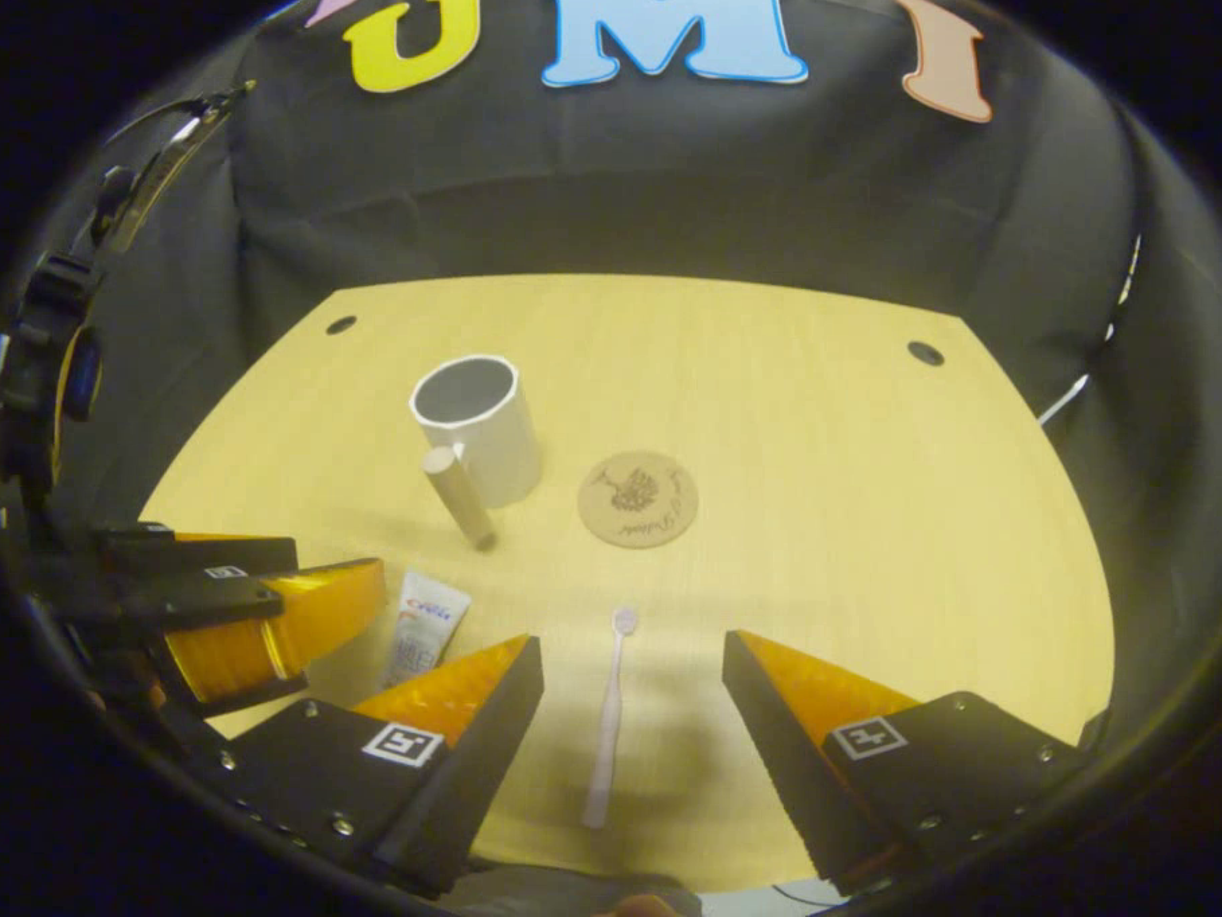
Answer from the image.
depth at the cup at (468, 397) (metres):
0.324
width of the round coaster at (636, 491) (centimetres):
9.1
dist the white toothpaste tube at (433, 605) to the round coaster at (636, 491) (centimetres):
17.6
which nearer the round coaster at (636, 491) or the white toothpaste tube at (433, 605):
white toothpaste tube
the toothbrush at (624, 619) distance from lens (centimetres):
25.7
